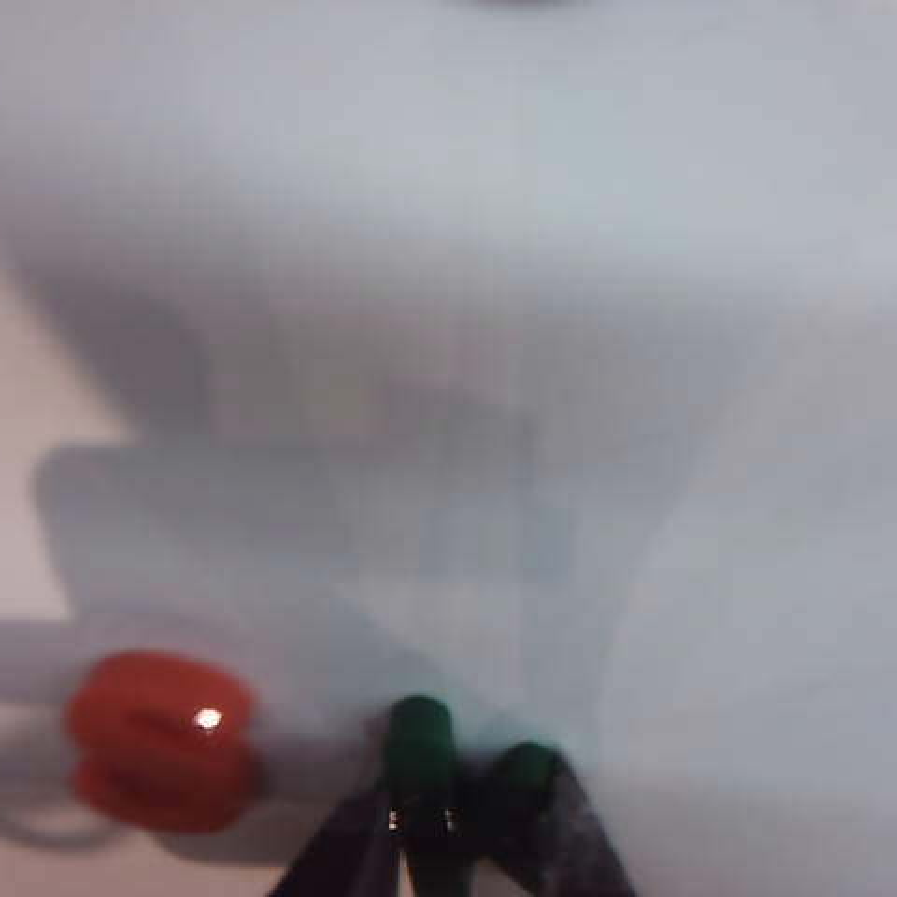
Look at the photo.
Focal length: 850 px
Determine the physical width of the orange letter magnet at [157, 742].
From the image, the width of the orange letter magnet at [157, 742] is estimated at 2 cm.
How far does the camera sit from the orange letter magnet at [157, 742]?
Looking through the camera, the orange letter magnet at [157, 742] is about 9 cm away.
